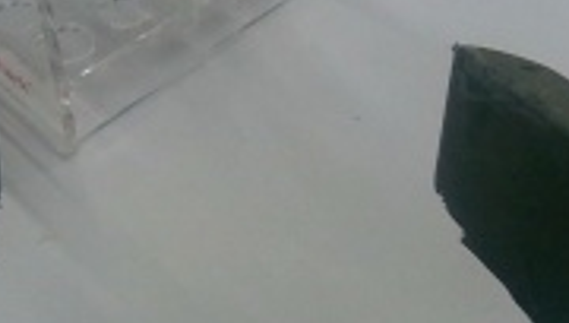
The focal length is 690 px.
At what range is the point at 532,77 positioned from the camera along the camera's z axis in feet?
0.32

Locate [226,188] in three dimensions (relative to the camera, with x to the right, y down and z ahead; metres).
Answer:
(-0.019, 0.008, 0.222)

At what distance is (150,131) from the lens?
234 mm

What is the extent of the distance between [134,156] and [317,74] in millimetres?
77

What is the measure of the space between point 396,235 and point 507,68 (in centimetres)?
12.4

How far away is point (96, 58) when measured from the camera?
207mm

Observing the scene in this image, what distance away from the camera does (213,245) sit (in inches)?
8.20

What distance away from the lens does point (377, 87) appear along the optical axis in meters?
0.26

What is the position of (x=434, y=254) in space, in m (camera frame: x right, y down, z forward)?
(0.043, 0.027, 0.214)

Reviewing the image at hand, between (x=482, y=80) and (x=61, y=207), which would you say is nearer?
(x=482, y=80)

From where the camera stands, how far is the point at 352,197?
22.5 cm

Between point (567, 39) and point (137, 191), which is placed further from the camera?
point (567, 39)

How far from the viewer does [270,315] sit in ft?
0.64

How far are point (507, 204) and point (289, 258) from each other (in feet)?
0.39

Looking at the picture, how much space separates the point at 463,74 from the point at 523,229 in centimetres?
2.3

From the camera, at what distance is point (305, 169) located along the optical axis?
0.23 meters

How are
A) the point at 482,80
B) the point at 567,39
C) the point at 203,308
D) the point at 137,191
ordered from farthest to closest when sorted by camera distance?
the point at 567,39
the point at 137,191
the point at 203,308
the point at 482,80

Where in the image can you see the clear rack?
(23, 7)
